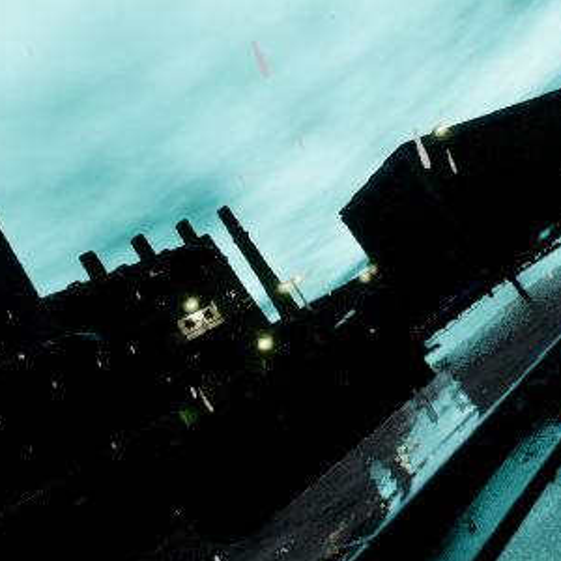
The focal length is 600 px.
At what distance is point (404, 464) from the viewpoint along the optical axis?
3.65m

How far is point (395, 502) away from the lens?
288 cm

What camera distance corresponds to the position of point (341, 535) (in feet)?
10.4

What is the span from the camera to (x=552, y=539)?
2134 mm

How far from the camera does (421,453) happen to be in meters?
3.60

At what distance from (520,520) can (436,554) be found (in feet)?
1.29

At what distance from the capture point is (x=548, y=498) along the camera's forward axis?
247 cm

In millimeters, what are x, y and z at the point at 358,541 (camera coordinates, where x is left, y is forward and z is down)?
(-373, 2730, 1128)

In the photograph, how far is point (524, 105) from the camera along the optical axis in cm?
1386

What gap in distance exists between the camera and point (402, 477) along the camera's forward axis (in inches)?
132

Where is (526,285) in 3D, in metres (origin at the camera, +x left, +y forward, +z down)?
(-7.71, 17.62, 0.13)

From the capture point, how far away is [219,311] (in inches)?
1754

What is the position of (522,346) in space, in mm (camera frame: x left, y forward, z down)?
(-1965, 4601, 524)
